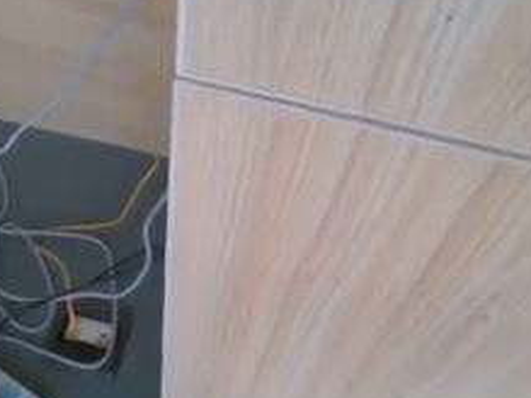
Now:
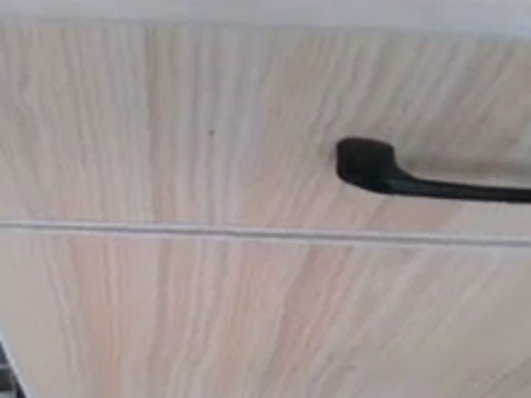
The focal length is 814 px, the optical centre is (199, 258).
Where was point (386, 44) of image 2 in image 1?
out of view
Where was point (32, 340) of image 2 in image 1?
[197, 227]
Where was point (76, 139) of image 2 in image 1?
[326, 5]
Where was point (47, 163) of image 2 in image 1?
[290, 27]
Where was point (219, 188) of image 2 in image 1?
[435, 81]
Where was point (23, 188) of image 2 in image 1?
[258, 50]
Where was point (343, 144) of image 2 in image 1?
out of view
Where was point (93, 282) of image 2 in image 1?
[279, 168]
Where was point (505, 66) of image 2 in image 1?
out of view
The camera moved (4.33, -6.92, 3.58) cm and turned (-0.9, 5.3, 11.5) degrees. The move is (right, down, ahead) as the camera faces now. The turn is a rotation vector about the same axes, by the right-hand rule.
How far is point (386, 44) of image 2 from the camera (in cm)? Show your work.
In image 1: out of view, so can't triangulate
Estimated depth ≈ 24.6 cm
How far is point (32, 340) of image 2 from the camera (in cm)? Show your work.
In image 1: (197, 227)
Lens distortion: small
With the camera's turn undone = (197, 227) rotated by (0.9, -5.3, -11.5) degrees = (114, 223)
Parallax in y = 223 − 340 = -117 px
Pixels from centre = 223 − 258 = -35 px
Depth = (focal length × move down − pixels from centre × move ahead) / parallax = (814 × (-6.92) − (-35) × 3.58) / (-117) = (-5632.88 − (-125.3)) / (-117) = -5507.58 / (-117) = 47.1 cm
